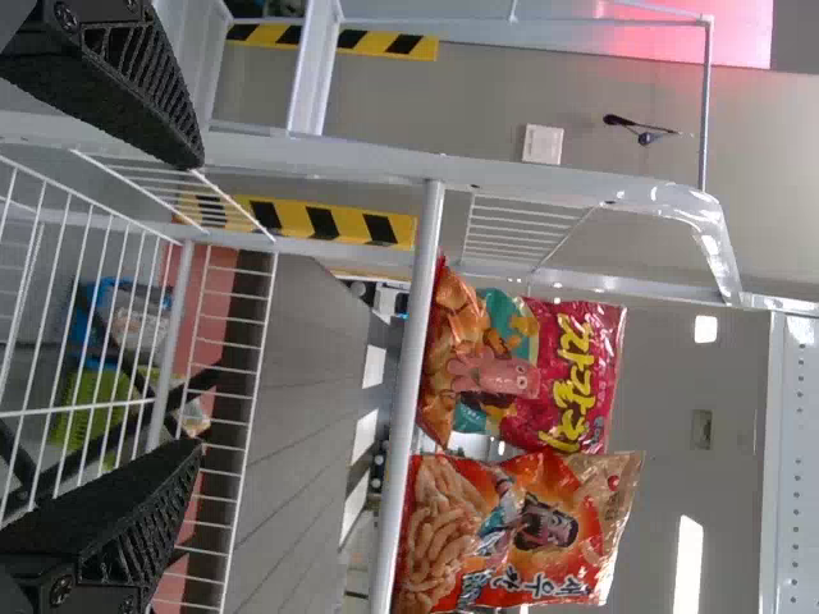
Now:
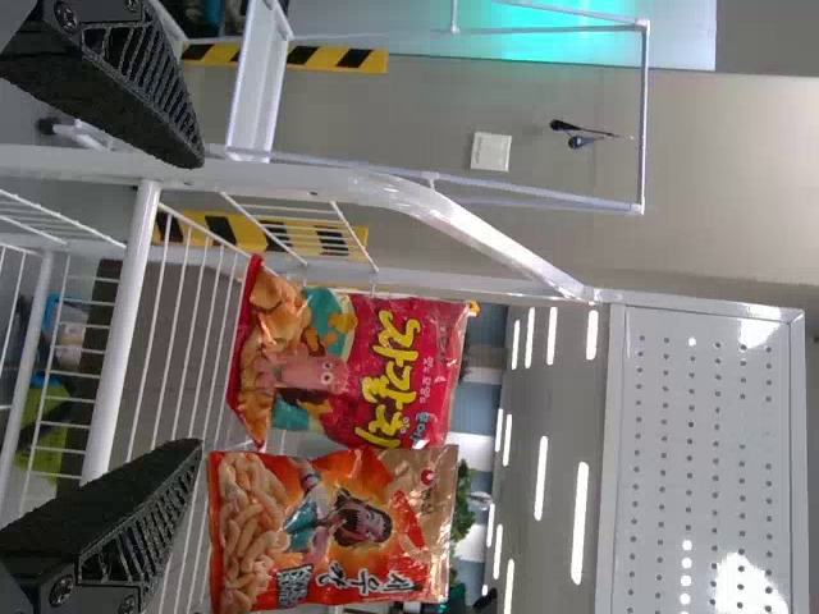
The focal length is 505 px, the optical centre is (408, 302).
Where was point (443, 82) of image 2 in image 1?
[494, 72]
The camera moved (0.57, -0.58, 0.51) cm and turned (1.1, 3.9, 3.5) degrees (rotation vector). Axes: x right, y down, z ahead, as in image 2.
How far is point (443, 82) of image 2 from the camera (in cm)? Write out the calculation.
Same point in image 1: (494, 72)
Lens distortion: small
With the camera's turn undone = (494, 72) rotated by (-1.1, -3.9, -3.5) degrees = (445, 82)
Shift in x = 445 - 443 = 2 px, too small to triangulate
Depth by eye ≈ 166.1 cm
